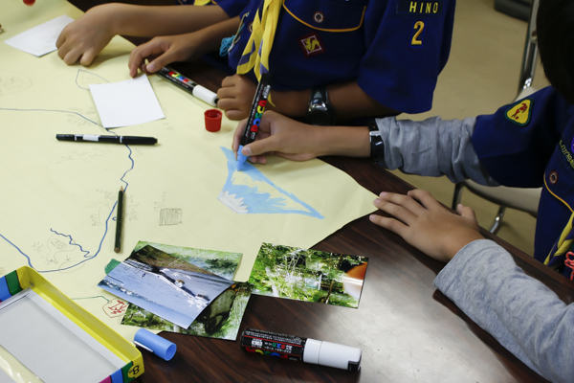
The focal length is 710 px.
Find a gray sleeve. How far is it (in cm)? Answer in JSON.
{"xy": [432, 148], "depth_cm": 104.1}
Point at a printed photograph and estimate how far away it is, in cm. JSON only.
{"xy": [166, 283], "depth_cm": 80.4}
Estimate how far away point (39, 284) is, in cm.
76.9
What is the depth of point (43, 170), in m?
0.944
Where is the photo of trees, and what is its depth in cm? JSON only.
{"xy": [308, 275], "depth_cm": 82.5}
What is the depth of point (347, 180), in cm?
97.1
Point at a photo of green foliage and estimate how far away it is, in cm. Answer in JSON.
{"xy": [208, 320], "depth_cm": 77.2}
